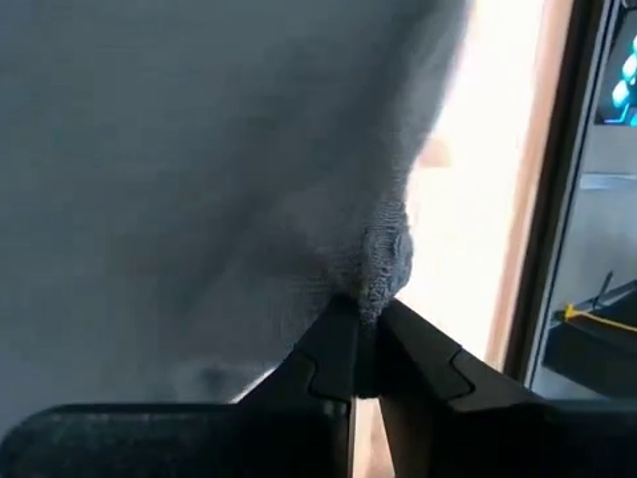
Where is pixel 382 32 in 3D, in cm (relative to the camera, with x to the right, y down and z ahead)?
(2.8, -9.0, 18.6)

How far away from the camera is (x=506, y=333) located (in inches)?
13.08

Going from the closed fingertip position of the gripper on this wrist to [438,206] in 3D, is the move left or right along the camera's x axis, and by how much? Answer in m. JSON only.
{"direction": "right", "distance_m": 0.057}

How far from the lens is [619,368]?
2.004 meters

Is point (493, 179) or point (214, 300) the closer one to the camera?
point (214, 300)

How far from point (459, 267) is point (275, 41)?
0.180 meters

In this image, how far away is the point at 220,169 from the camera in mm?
157

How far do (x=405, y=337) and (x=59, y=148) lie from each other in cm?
11.9

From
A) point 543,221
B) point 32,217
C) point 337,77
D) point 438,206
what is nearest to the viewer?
point 32,217

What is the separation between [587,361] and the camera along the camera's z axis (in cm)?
204.2

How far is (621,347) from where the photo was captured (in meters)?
2.182

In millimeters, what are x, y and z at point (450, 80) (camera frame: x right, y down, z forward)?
(70, -84, 225)

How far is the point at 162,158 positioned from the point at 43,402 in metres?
0.090

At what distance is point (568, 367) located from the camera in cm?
200.3

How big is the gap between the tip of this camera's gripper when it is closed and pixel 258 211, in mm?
72

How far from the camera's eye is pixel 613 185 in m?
2.351

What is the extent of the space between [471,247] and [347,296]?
0.197 metres

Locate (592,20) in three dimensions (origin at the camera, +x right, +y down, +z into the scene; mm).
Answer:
(176, -140, 271)

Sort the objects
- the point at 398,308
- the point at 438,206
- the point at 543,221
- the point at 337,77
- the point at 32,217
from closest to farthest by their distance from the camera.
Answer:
the point at 398,308 < the point at 32,217 < the point at 337,77 < the point at 438,206 < the point at 543,221

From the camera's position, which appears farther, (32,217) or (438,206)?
(438,206)

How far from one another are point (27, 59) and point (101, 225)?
5.2 cm

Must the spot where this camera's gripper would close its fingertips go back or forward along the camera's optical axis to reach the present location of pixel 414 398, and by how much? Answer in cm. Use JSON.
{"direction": "back", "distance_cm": 4.1}

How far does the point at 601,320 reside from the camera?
2450mm

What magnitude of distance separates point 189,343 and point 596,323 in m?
2.826

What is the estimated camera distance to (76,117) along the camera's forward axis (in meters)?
0.133

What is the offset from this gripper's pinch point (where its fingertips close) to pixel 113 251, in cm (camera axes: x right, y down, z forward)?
(-8.0, -1.5, 3.5)

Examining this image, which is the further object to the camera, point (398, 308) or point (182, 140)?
point (182, 140)
